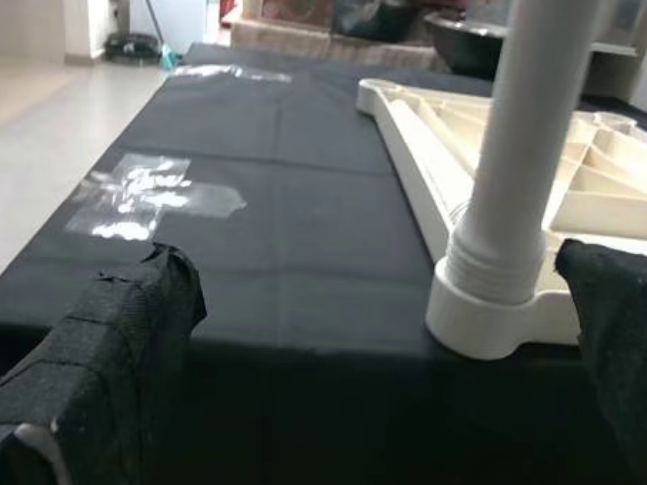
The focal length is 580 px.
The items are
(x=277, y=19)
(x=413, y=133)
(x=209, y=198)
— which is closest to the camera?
(x=209, y=198)

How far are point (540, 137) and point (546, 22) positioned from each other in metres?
0.052

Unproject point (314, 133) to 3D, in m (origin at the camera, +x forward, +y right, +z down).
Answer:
(0.655, -0.010, -0.125)

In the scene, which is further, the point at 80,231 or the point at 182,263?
the point at 80,231

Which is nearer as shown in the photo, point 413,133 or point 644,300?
point 644,300

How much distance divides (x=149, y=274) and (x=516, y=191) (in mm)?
228

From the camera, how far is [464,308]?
0.312 meters

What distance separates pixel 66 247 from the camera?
1.231 feet

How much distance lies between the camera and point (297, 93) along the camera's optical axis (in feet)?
2.608

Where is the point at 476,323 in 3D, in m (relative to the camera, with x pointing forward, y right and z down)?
(0.314, 0.083, 0.043)

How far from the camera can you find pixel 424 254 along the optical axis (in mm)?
429

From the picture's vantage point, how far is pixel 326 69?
0.964 metres

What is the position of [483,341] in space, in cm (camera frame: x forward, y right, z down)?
(31.9, 8.8, 5.4)

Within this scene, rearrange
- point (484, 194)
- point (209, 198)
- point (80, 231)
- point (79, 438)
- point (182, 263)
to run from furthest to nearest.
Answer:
point (209, 198), point (80, 231), point (484, 194), point (182, 263), point (79, 438)

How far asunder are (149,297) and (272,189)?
0.420 m

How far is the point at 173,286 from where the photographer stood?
96 mm

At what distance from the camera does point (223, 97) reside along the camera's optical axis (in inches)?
28.62

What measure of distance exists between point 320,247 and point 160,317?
334 millimetres

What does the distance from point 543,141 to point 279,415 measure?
198 mm

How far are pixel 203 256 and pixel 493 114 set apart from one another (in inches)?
8.24

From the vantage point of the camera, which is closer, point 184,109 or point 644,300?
point 644,300

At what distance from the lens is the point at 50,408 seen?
63 millimetres

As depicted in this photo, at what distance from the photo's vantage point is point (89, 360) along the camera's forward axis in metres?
0.070
